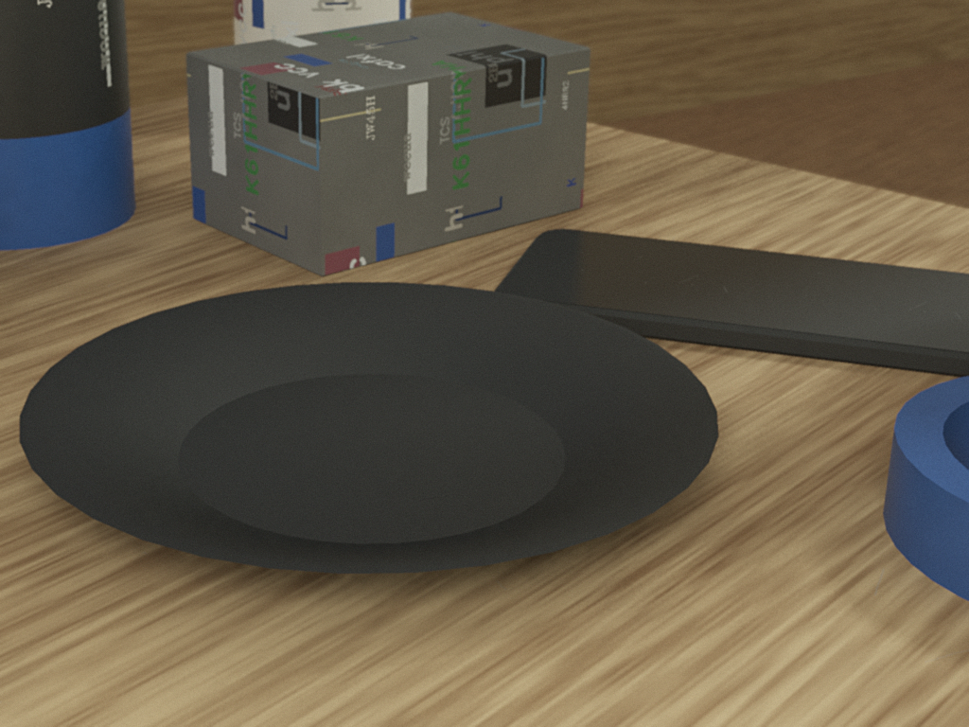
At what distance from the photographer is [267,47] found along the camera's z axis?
2.050 feet

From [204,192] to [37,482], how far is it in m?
0.210

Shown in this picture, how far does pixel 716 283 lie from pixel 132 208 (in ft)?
0.733

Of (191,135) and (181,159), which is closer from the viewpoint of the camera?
(191,135)

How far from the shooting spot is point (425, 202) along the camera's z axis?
0.608 metres

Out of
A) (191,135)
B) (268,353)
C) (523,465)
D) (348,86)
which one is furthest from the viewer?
(191,135)

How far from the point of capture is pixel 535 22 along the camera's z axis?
4.087 meters

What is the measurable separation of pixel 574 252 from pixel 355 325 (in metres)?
0.108

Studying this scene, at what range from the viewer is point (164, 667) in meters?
0.364

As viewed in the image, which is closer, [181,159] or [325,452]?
[325,452]

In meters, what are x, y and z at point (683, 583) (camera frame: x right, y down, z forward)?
(0.047, 0.052, 0.402)

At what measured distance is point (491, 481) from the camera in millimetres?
440

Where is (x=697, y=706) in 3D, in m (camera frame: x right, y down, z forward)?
(0.044, 0.071, 0.356)

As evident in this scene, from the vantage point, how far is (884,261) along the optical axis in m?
0.617

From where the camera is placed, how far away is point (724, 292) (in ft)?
1.838

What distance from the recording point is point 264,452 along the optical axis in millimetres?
451

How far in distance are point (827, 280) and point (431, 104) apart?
0.148 metres
